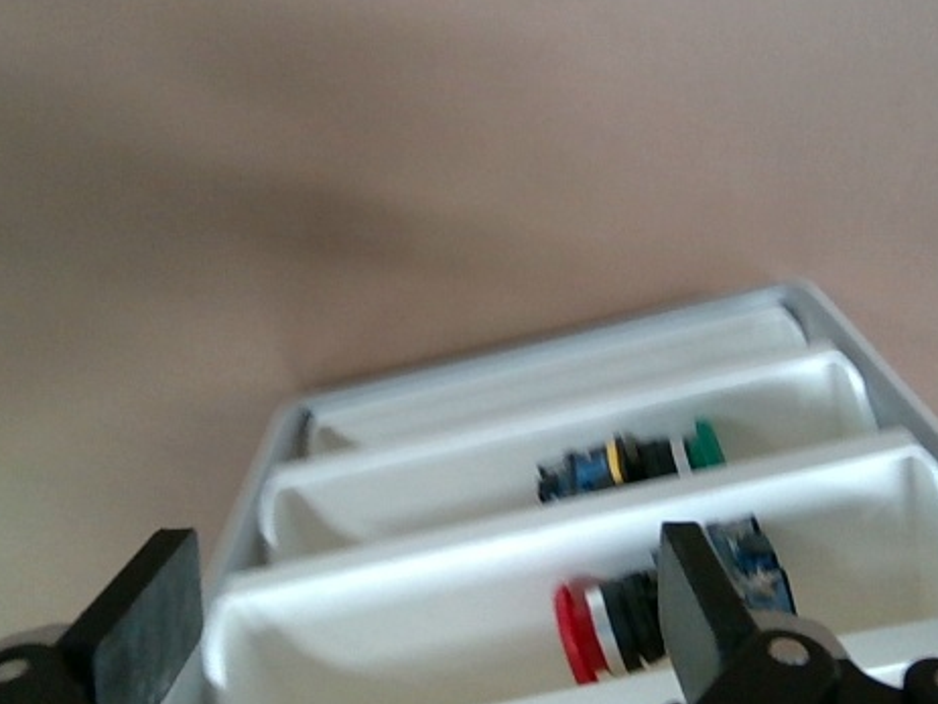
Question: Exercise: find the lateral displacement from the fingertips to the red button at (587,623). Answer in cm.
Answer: right 4.5 centimetres

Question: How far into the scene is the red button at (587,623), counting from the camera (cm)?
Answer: 26.2 centimetres

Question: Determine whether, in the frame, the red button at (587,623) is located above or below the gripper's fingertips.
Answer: below

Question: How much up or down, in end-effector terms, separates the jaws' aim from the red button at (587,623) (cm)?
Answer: down 7.2 centimetres

